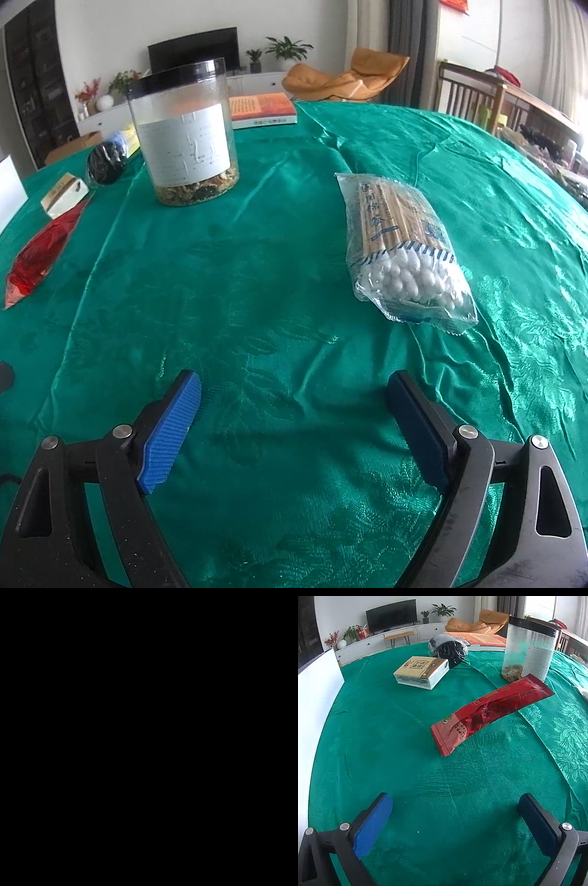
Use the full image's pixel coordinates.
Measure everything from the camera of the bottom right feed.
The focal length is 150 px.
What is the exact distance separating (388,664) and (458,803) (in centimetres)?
32.8

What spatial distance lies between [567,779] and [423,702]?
18.8cm

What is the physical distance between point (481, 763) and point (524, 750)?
4.7 cm

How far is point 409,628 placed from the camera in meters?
1.891

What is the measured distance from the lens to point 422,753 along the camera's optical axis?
0.444 ft

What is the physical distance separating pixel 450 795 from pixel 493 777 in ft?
0.125

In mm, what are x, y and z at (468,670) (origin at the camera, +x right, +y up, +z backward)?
(43, 130, -248)

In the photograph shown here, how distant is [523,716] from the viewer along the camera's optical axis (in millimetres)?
162

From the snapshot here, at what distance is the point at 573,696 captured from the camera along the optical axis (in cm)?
20.2

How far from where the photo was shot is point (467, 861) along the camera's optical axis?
75mm

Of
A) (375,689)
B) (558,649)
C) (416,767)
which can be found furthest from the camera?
(558,649)

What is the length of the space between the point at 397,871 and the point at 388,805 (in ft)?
0.167

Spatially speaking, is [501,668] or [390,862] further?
[501,668]

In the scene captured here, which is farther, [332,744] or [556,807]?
[332,744]

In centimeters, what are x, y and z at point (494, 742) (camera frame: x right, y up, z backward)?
(5.0, -0.2, -13.9)

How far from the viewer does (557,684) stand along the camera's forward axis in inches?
8.93

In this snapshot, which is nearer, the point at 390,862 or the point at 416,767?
the point at 390,862

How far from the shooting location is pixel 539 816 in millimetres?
66

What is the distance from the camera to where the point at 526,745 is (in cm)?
13.5

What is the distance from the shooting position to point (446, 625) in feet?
5.102

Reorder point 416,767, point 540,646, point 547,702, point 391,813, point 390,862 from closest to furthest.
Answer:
point 390,862 → point 391,813 → point 416,767 → point 540,646 → point 547,702

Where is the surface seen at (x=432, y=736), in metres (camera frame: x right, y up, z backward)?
(-0.010, 0.005, -0.148)

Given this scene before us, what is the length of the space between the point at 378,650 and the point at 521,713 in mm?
2684
